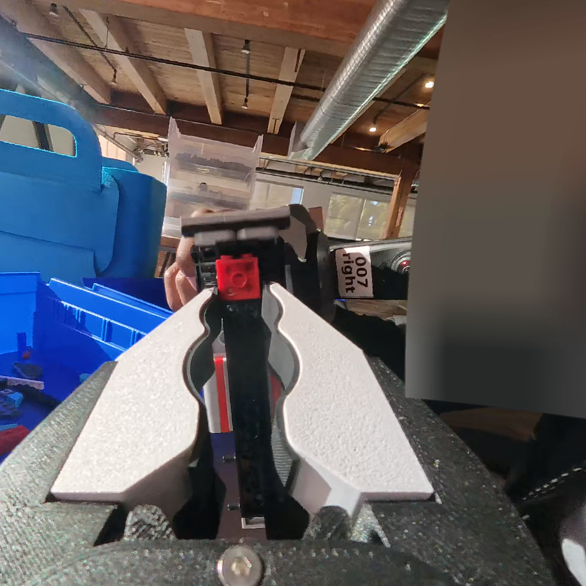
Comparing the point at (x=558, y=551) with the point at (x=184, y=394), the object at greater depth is the point at (x=558, y=551).
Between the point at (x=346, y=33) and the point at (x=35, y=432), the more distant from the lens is the point at (x=346, y=33).
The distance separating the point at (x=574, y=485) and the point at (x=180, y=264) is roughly thirty-five centimetres.
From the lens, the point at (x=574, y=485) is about thirty-one centimetres away.
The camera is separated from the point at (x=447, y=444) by eight centimetres.
